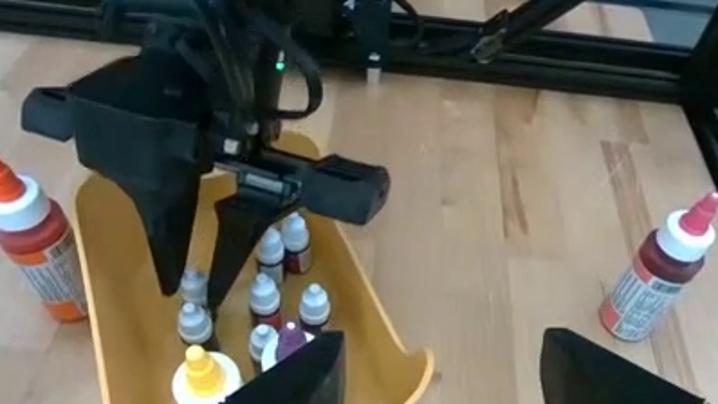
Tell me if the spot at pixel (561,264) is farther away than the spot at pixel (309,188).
yes
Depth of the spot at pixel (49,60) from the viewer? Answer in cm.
54.3 cm
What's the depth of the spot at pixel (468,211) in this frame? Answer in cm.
44.2 cm
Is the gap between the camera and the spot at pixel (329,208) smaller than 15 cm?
no
